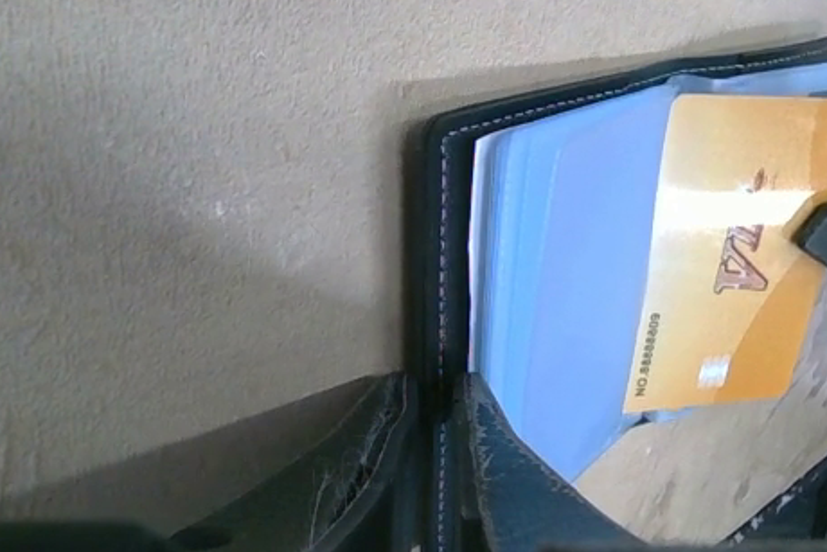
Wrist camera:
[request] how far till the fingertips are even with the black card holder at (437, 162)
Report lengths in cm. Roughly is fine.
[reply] 2 centimetres ahead.
